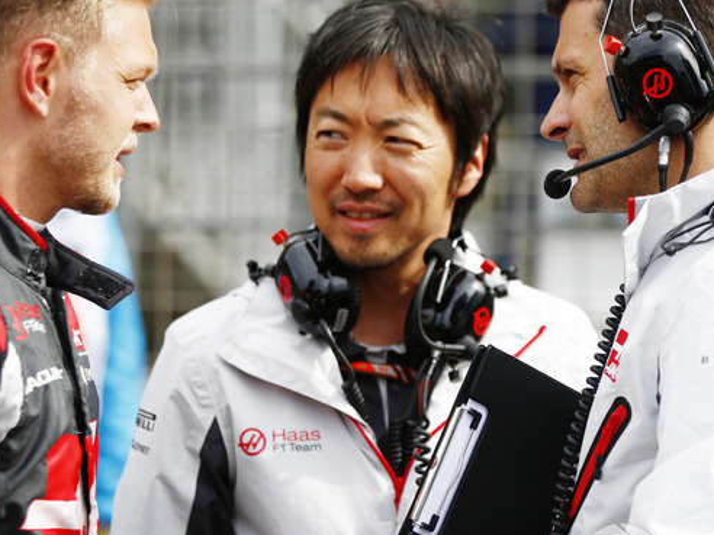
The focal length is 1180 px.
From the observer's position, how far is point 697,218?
2083mm

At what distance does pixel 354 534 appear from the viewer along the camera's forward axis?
264 centimetres

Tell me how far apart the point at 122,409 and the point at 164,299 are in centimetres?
158

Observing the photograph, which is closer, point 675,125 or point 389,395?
point 675,125

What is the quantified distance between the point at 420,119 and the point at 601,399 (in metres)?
1.05

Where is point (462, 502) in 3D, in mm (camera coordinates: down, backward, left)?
(443, -2240, -198)

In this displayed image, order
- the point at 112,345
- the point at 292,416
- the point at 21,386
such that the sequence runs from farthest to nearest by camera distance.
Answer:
1. the point at 112,345
2. the point at 292,416
3. the point at 21,386

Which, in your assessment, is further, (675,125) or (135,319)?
(135,319)

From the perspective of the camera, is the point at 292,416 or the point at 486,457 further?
the point at 292,416

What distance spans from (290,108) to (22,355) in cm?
367

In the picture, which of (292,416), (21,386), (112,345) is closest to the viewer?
(21,386)

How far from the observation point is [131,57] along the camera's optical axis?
2.33 m

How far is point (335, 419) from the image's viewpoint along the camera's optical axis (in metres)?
2.74

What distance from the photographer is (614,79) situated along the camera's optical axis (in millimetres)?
2257

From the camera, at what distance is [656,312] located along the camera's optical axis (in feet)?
6.54

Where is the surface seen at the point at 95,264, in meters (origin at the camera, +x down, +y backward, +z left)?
(-0.01, -2.40, 0.53)

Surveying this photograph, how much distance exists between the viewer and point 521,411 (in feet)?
7.54

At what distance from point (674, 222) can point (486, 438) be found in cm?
54

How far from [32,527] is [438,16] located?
1.70 meters

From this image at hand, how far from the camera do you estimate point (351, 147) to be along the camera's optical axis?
2887 mm

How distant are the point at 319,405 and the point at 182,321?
1.39ft

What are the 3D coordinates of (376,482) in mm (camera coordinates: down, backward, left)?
(486, -2690, -44)

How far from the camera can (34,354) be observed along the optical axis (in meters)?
2.07
